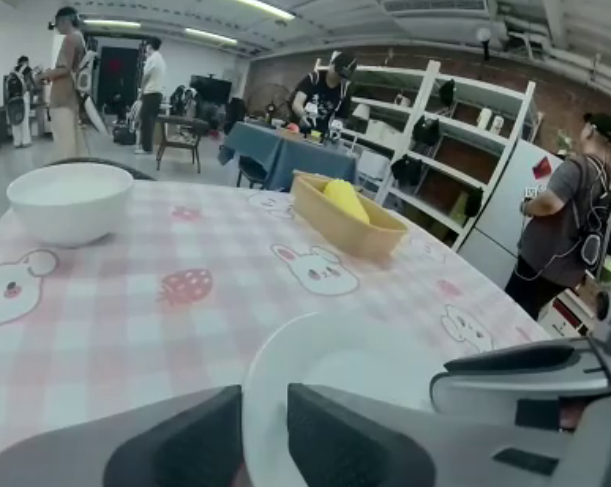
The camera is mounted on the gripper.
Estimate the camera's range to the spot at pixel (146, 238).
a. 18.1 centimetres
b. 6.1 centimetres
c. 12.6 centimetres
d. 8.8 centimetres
a

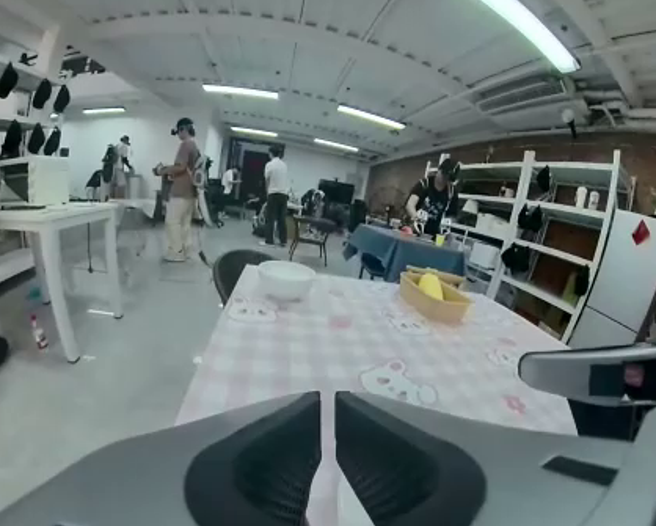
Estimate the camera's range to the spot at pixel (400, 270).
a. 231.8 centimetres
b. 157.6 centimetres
b

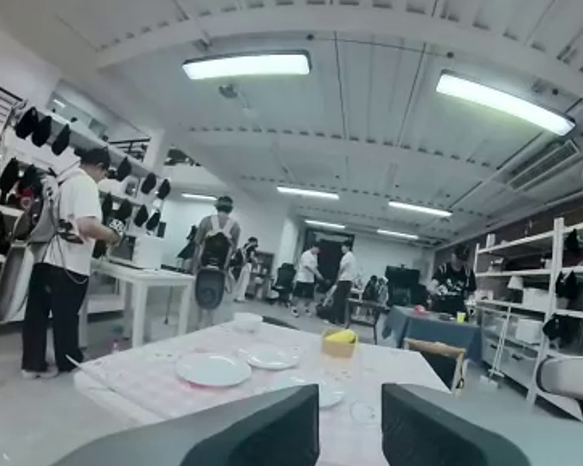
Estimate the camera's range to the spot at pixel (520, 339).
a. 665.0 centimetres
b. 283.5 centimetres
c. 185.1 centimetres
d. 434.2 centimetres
c

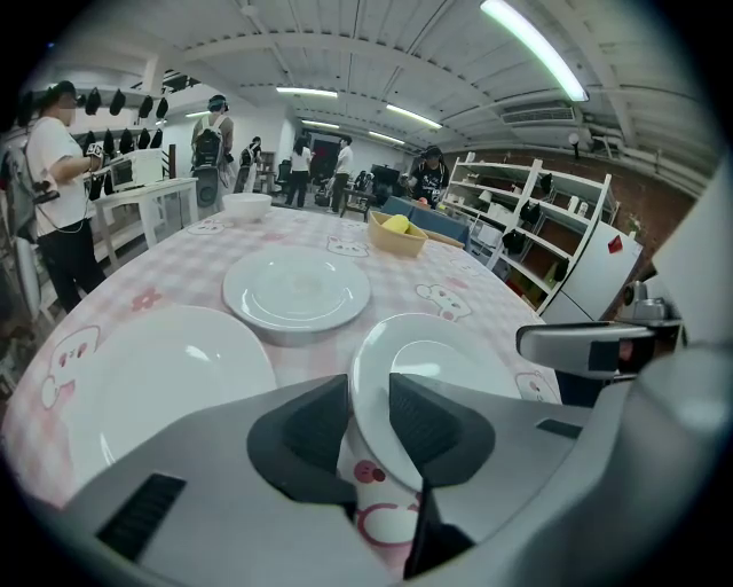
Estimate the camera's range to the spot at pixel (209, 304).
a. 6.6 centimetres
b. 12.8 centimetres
b

